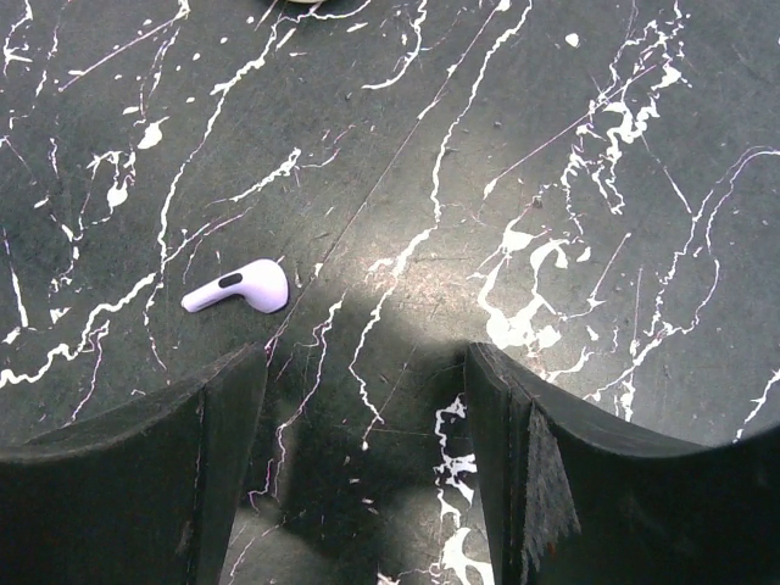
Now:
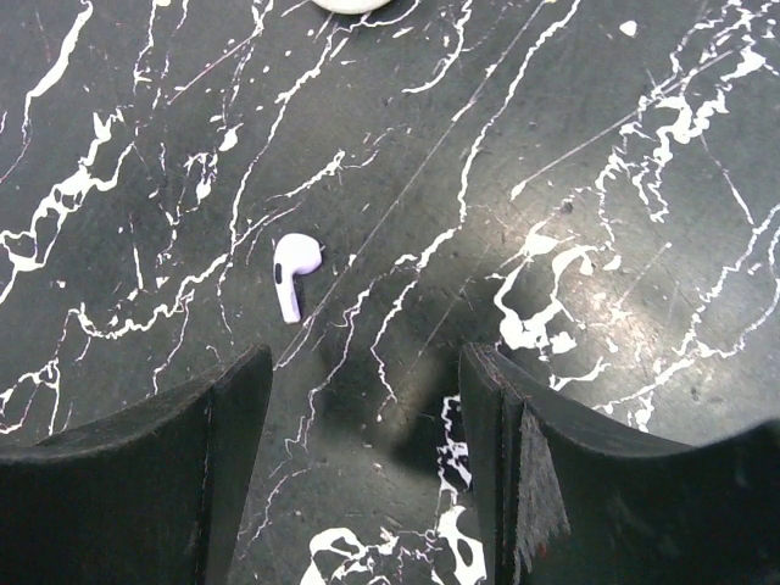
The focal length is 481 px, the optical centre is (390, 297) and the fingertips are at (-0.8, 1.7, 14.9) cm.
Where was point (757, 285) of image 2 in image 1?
[701, 266]
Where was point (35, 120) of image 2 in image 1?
out of view
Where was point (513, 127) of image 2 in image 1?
[479, 126]
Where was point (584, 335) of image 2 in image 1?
[567, 327]
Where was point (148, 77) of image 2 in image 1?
[26, 56]
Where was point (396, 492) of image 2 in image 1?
[392, 529]
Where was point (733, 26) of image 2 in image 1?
[653, 44]
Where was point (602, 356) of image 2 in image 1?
[585, 345]
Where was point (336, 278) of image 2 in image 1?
[301, 291]
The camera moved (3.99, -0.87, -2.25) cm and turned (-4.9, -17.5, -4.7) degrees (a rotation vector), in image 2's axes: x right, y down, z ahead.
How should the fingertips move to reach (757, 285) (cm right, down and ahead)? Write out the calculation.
In image 1: (701, 266)
Lens distortion: small
Corrected for the turn = (701, 266) rotated by (4.9, 17.5, 4.7) degrees = (980, 249)
Disparity in x = 980 − 757 = 223 px
Pixels from centre = 980 − 390 = 590 px
Depth = (focal length × move right − pixels from centre × move ahead) / disparity = (481 × 3.99 − 590 × (-2.25)) / 223 = (1919.19 − (-1327.5)) / 223 = 3246.69 / 223 = 14.6 cm
Right of the camera ≈ 11.3 cm
Down from the camera ≈ -0.3 cm
Offset = (right, down, depth) − fingertips = (11.3, -0.3, 14.6) − (-0.8, 1.7, 14.9) = (12.1, -2.0, -0.3) cm
Between the fingers? no
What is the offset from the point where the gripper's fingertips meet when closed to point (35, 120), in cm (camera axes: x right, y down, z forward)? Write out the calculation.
In image 1: out of view, so can't triangulate
Estimated depth ≈ 21.2 cm
Right of the camera ≈ -15.9 cm
Down from the camera ≈ -7.9 cm
Offset = (right, down, depth) − fingertips = (-15.9, -7.9, 21.2) − (-0.8, 1.7, 14.9) = (-15.1, -9.6, 6.3) cm
Between the fingers? no
